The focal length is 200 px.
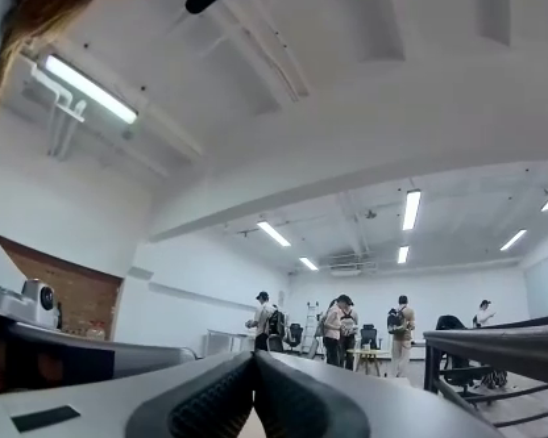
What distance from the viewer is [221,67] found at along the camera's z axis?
2059 mm

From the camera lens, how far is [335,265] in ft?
20.59

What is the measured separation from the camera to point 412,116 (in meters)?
1.53

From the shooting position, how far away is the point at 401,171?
59.89 inches

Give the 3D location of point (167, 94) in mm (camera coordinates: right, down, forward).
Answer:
(-1320, -1682, 2244)

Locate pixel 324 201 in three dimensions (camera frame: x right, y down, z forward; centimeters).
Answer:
(102.6, -35.7, 406.2)

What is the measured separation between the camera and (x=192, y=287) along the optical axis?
359.2 cm

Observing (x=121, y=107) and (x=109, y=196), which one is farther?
(x=109, y=196)

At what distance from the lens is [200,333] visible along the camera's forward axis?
3507mm

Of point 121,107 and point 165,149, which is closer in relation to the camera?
point 121,107

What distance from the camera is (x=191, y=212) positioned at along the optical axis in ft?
8.18

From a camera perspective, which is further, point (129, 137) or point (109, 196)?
point (109, 196)

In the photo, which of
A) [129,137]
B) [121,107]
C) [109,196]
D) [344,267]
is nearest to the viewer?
[121,107]

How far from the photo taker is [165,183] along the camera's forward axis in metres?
3.31

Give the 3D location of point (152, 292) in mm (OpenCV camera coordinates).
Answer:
(-2091, 1223, 2892)

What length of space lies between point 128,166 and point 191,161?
1188 mm

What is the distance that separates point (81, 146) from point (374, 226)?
20.624ft

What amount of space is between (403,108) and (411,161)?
0.59 meters

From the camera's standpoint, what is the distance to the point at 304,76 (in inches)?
83.86

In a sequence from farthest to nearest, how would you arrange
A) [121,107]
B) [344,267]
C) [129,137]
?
[344,267]
[129,137]
[121,107]

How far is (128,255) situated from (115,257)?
0.22 m

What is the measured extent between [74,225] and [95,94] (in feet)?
6.01

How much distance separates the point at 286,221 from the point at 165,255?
9.100ft
